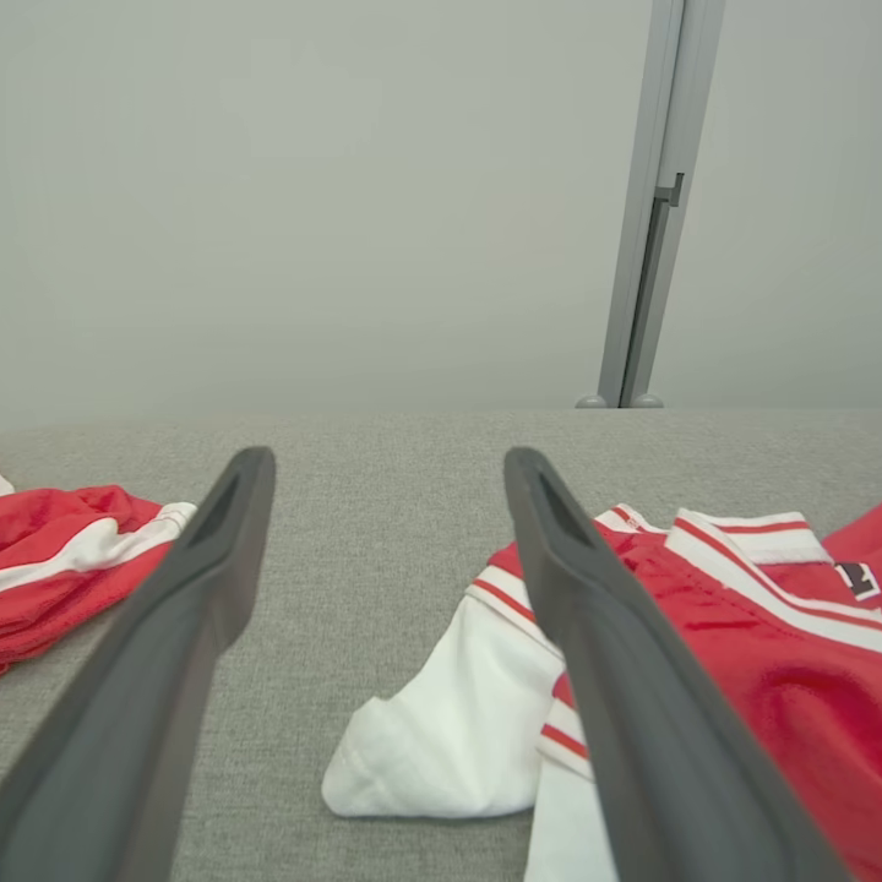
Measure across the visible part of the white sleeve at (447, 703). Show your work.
Actual size: about 8.6 cm
Endpoints: (423, 815), (471, 595)
Size in pixels = sqrt((471 - 423)^2 + (815 - 595)^2) = 225 px
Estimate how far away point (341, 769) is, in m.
0.19
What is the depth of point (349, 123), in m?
0.62
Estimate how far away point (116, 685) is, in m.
0.06
